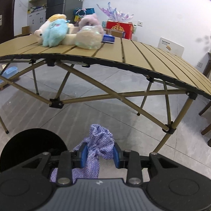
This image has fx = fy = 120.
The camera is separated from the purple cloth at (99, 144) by 13.0 centimetres.
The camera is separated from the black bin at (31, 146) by 34.5 centimetres.
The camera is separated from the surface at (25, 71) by 31.2 centimetres.
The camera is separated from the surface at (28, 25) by 232.6 centimetres.
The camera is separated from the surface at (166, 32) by 154.3 centimetres.
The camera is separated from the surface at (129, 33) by 148.7 centimetres.
